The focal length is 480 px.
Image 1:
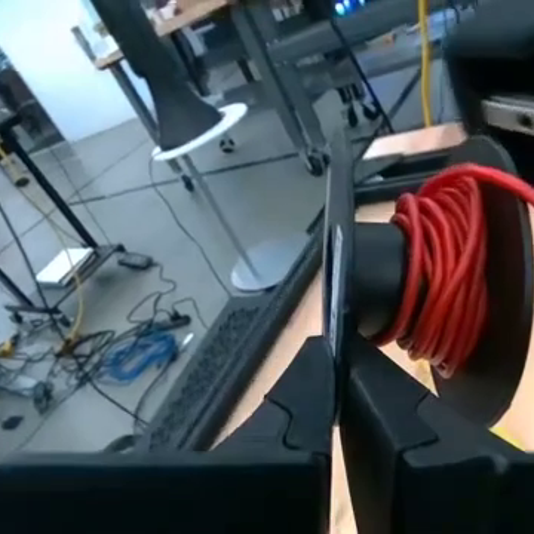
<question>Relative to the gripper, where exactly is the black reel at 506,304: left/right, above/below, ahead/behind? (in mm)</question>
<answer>35 to the right, 14 up, 3 back</answer>
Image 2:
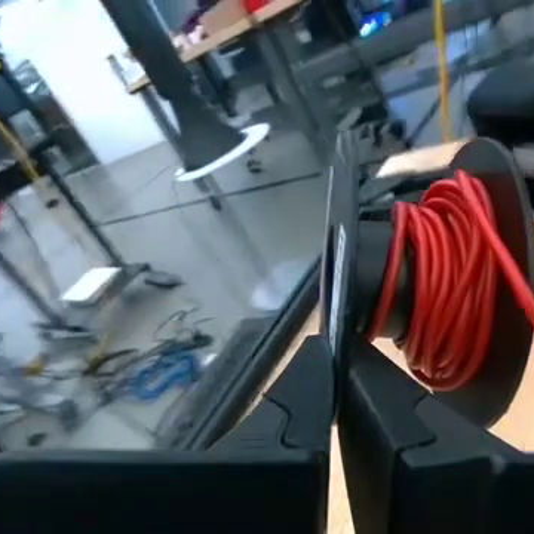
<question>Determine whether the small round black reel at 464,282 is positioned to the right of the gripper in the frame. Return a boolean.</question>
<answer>true</answer>
